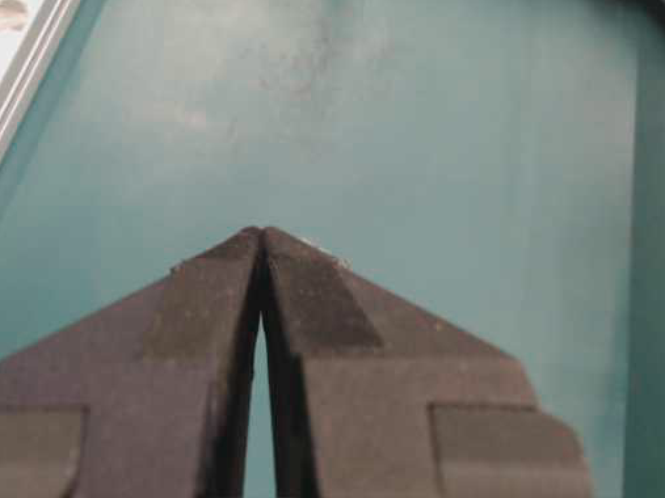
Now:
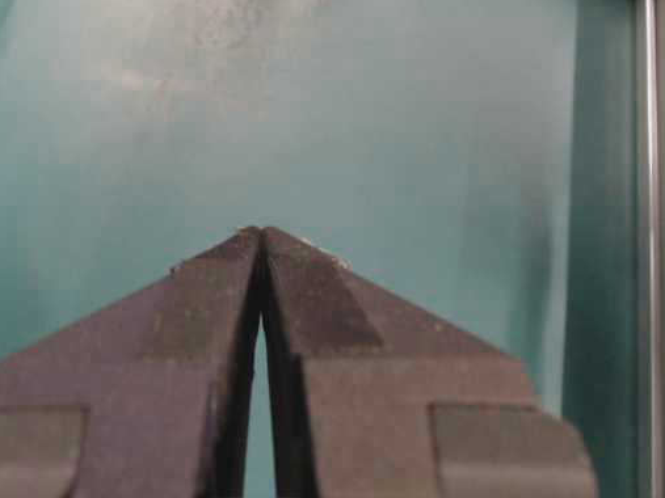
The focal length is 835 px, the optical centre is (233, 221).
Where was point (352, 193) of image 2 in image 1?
[413, 239]
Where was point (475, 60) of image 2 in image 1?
[536, 113]
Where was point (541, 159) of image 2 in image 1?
[600, 212]
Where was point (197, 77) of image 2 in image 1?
[263, 121]
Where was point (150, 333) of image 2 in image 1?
on the gripper
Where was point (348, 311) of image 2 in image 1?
on the gripper
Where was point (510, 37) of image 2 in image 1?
[571, 91]
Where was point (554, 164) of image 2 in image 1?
[613, 218]
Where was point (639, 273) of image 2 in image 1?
out of view
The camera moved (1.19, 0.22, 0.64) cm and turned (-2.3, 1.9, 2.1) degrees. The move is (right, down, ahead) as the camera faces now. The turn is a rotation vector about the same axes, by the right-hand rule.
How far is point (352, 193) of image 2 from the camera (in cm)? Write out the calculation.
Match in image 1: (413, 239)
Lens distortion: small
With the camera's turn undone = (413, 239) rotated by (2.3, -1.9, -2.1) degrees = (384, 199)
Parallax in x = 384 - 352 = 32 px
Pixels from centre = 384 - 233 = 151 px
Depth = (focal length * move right - pixels from centre * move ahead) / parallax = (835 * 1.19 - 151 * 0.64) / 32 = (993.65 - 96.64) / 32 = 897.01 / 32 = 28.0 cm
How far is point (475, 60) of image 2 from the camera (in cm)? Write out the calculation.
Match in image 1: (536, 113)
Lens distortion: small
With the camera's turn undone = (536, 113) rotated by (2.3, -1.9, -2.1) degrees = (502, 70)
Parallax in x = 502 - 475 = 27 px
Pixels from centre = 502 - 233 = 269 px
Depth = (focal length * move right - pixels from centre * move ahead) / parallax = (835 * 1.19 - 269 * 0.64) / 27 = (993.65 - 172.16) / 27 = 821.49 / 27 = 30.4 cm
